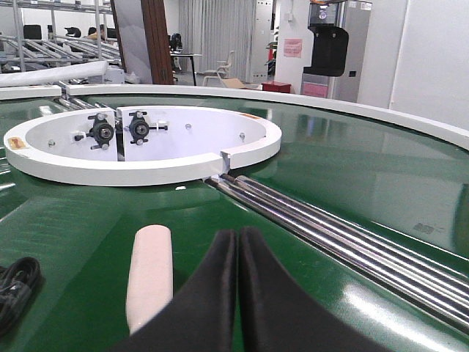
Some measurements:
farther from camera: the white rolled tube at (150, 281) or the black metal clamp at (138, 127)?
The black metal clamp
